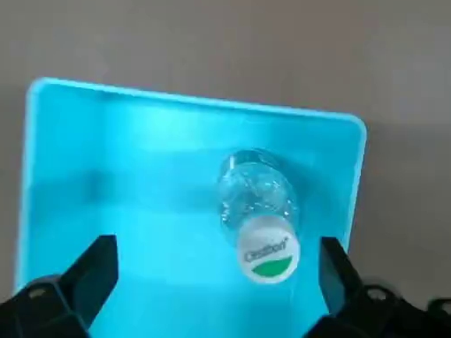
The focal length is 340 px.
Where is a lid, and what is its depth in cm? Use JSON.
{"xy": [267, 245], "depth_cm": 17.2}
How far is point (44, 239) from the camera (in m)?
0.27
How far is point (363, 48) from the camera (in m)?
0.34
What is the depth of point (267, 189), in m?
0.23
